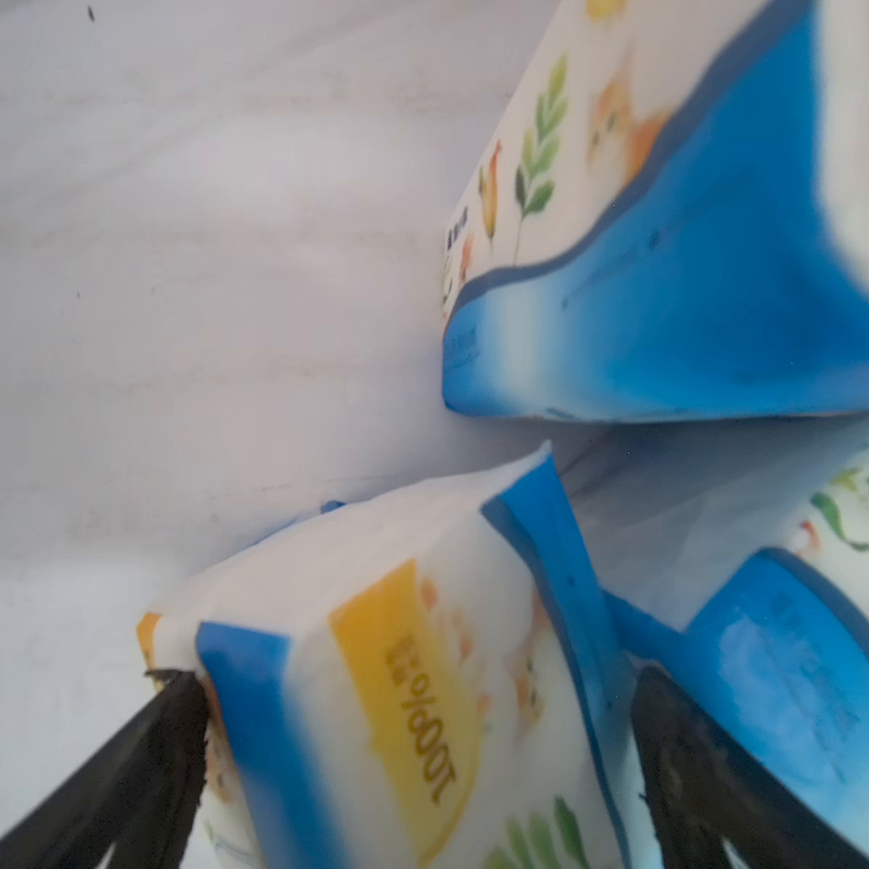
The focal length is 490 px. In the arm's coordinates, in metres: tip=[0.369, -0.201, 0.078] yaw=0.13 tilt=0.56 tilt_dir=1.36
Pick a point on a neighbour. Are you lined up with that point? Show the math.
Neighbour: at (825, 716)
Going straight down, the gripper lands at: (423, 699)
Gap right in the picture ≈ 0.064 m
Gap up in the picture ≈ 0.003 m
Picture right, in the arm's axes = (cos(yaw), sin(yaw)) = (cos(0.13), sin(0.13)) = (0.992, 0.130)
Picture up, in the arm's axes = (-sin(yaw), cos(yaw)) = (-0.130, 0.992)
Move = gap right · picture right + gap up · picture up = 0.064 · (0.992, 0.130) + 0.003 · (-0.130, 0.992) = (0.063, 0.011) m
New position = tip + move = (0.369, -0.201) + (0.063, 0.011) = (0.432, -0.190) m
Length of the move = √(0.063² + 0.011²) = 0.064 m
Lined up (within 0.02 m)? 0.064 ≥ 0.02, so no
